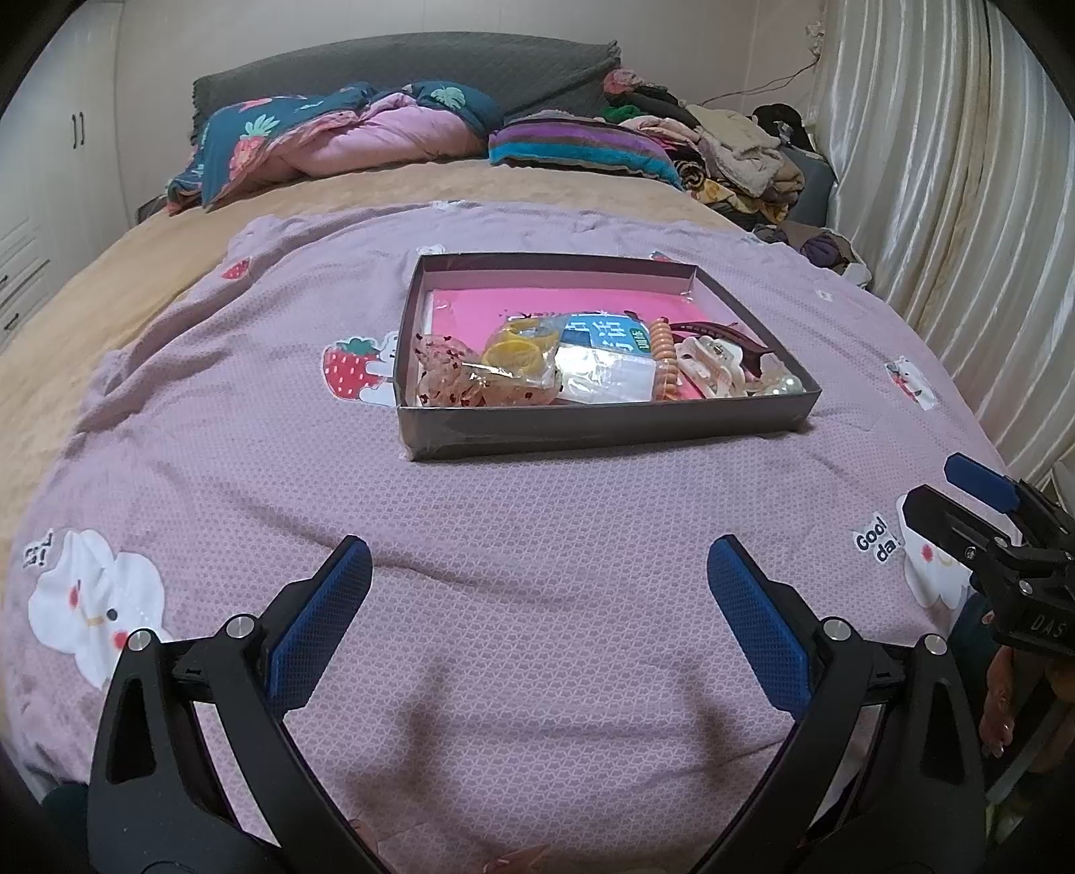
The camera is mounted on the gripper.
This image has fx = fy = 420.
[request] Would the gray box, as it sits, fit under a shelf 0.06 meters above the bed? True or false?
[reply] true
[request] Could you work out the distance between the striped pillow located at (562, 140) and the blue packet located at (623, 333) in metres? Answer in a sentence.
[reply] The Euclidean distance from the striped pillow located at (562, 140) to the blue packet located at (623, 333) measures 1.001 meters.
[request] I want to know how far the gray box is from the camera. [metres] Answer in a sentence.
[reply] Relative to the camera, the gray box sits at a depth of 0.220 meters.
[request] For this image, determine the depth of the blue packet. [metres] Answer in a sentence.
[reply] The estimated depth of the blue packet from the camera is 0.348 meters.
